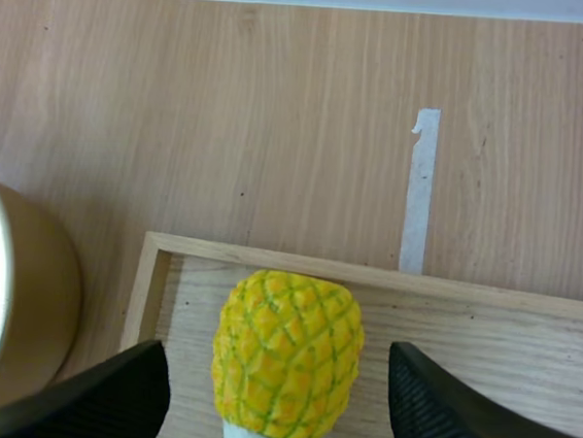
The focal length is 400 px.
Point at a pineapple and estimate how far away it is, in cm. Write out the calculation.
Pixel: (289, 337)
Edge pixels: (213, 375), (341, 413)
Span in pixels = sqrt((341 - 213)**2 + (413 - 375)**2) = 134 px
Physical span ~ 5.1 cm
Distance = focal length * physical span / span in pixels = 400 * 5.1 / 134 = 15.2 cm
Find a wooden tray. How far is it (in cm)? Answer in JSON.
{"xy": [566, 363], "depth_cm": 17.9}
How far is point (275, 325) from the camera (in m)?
0.14
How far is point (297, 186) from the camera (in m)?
0.22
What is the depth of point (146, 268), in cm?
19.4
